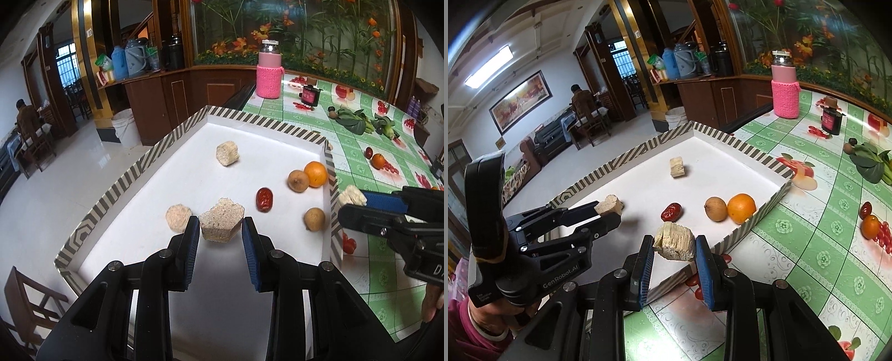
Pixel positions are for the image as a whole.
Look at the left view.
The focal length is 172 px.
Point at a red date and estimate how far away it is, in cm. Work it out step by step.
Location: (264, 199)
Edge pixels: (264, 187), (264, 212)
Size in pixels = 212 − 187 = 25 px
Physical size ≈ 2.8 cm
Depth = focal length × physical size ÷ size in pixels = 172 × 2.8 ÷ 25 = 19.3 cm
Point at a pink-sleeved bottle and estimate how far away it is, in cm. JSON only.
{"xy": [268, 75], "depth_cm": 41.3}
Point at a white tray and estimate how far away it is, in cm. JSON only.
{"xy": [266, 120], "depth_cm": 27.4}
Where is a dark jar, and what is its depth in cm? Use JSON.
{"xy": [309, 96], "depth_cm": 42.6}
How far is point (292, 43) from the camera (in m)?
0.901
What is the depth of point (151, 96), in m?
1.252
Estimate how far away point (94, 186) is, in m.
1.315
